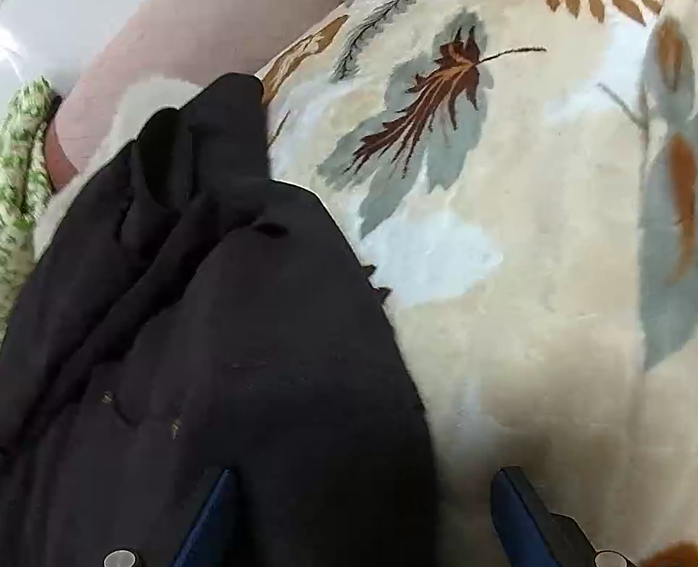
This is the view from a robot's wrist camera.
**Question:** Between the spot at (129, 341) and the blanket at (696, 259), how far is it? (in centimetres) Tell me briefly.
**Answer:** Looks like 31.8 centimetres.

